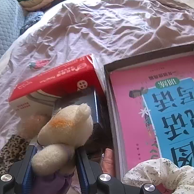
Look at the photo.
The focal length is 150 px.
Q: I'd like the distance from the camera to the tray at x=112, y=115. Answer in cm.
A: 21.1 centimetres
Q: Camera-to-pixel x=51, y=144 range? Answer in cm.
A: 10.2 centimetres
Q: What distance separates the purple dress at x=50, y=189 from the camera? Answer in cm.
A: 8.4 centimetres
Q: Depth-wise, which is further back, the pink book at x=179, y=115 or the floral scrunchie at x=170, y=175?
A: the pink book
Q: Compared with pixel x=158, y=100, is pixel x=155, y=48 closer to the camera? (yes/no)
A: no
Q: Is distance camera to pixel x=78, y=160 smaller than 4 centimetres? (yes/no)
A: no
Q: How far from the camera would you say pixel x=95, y=12 is? Answer in cm.
A: 65.2 centimetres
Q: depth from camera for pixel x=55, y=1
Answer in cm.
A: 151.0 centimetres
